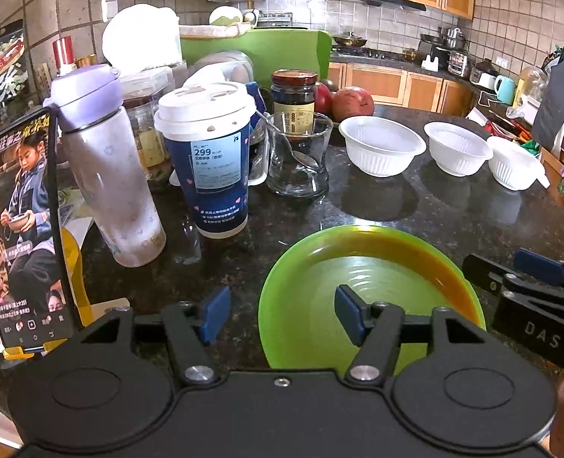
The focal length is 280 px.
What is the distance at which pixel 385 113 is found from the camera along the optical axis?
59.2cm

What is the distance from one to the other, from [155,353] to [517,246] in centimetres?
44.0

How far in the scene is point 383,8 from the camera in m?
2.135

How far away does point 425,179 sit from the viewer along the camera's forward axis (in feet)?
1.273

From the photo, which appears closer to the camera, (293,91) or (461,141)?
(293,91)

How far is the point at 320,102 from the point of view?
0.482 metres

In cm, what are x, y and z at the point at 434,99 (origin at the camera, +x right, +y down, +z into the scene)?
(152.9, -129.9, 229.6)

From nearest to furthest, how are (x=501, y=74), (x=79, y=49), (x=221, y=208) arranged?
(x=221, y=208), (x=79, y=49), (x=501, y=74)

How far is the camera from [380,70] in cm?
218.7

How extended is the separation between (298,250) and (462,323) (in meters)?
0.174

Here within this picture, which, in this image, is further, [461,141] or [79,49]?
[79,49]

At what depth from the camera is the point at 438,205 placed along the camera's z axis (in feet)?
1.127

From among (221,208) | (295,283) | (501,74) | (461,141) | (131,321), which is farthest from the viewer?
(501,74)

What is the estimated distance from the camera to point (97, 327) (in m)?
0.076

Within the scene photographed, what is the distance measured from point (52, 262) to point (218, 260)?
6.55 inches

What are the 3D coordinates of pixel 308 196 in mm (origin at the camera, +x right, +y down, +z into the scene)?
(33, -40, 349)

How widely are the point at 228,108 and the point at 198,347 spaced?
182 millimetres

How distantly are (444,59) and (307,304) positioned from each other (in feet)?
10.118

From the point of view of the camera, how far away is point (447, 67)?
7.020 feet

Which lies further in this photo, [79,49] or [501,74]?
[501,74]

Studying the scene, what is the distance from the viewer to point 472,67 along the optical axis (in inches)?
70.74

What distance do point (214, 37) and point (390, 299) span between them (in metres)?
0.605

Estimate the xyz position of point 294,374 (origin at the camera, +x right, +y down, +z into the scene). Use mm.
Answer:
(3, 35, 61)
